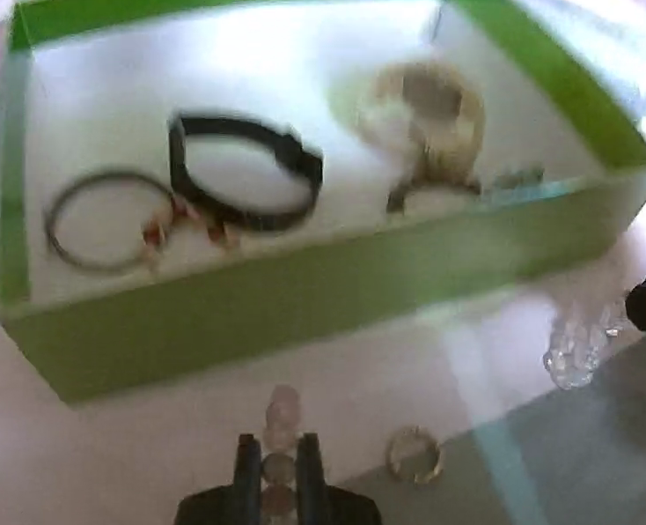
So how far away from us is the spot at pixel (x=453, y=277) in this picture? 8.5in
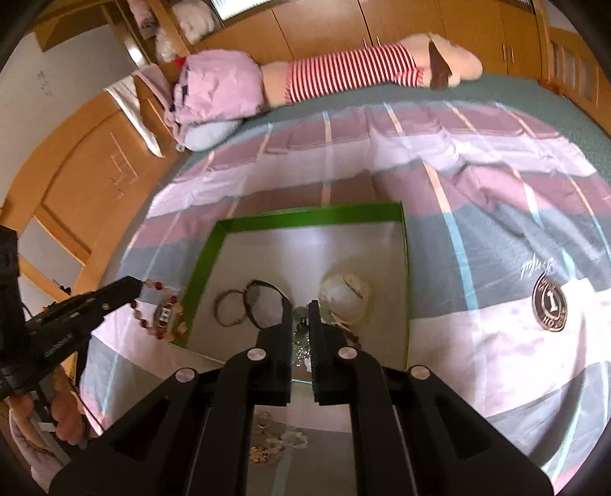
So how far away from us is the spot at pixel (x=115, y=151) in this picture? 21.5in
